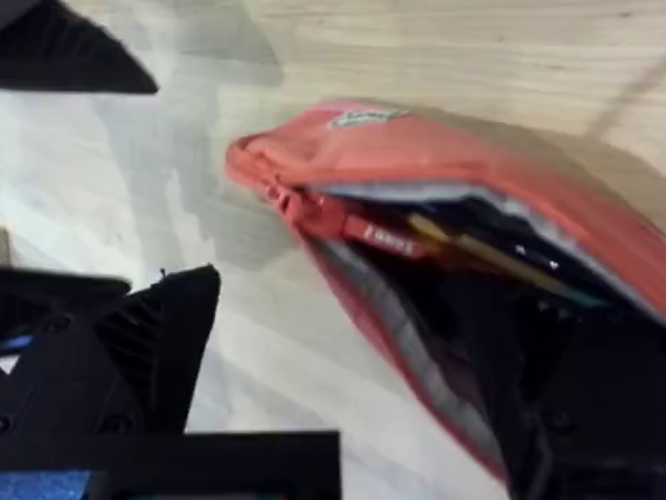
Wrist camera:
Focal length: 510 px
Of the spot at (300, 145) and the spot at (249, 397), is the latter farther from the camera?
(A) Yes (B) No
A
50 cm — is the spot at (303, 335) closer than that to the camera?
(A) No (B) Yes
B
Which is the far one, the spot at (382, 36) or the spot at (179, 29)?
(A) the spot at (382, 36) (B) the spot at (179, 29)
B
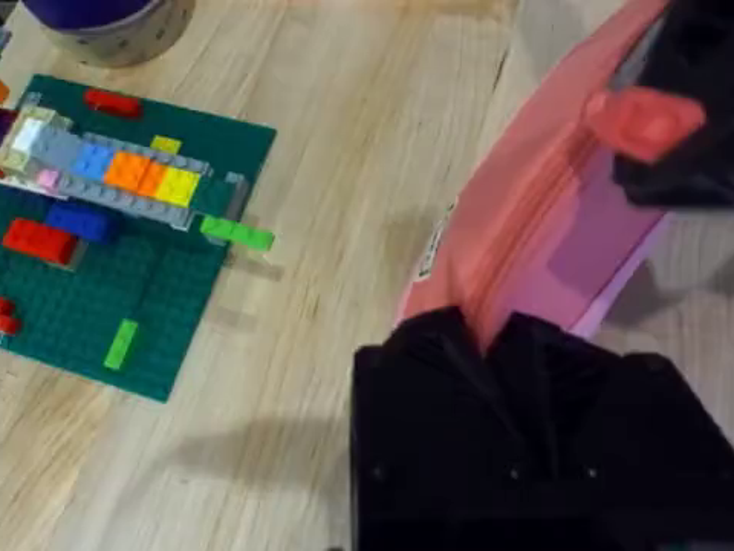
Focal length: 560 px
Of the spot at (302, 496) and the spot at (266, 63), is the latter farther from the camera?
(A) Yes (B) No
A
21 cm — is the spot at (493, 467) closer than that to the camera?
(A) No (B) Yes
B
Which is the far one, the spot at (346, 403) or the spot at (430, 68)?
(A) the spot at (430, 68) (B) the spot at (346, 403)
A
